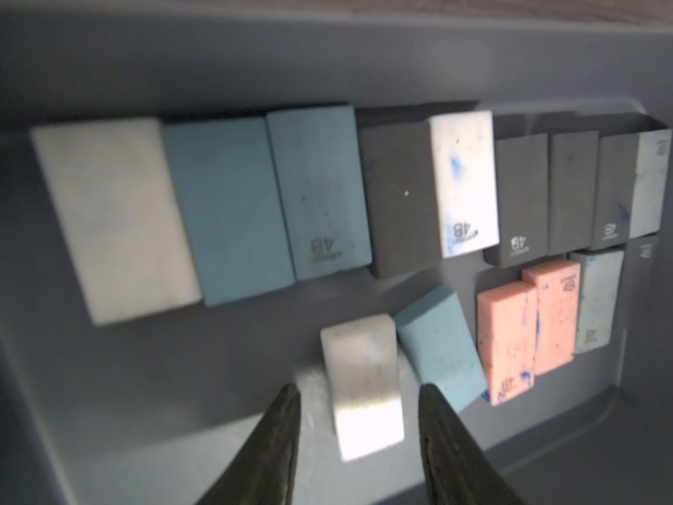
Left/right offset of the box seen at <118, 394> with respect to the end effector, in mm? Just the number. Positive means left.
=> +70
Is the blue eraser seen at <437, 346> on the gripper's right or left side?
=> right
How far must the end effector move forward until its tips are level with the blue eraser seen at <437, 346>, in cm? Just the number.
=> 1.2
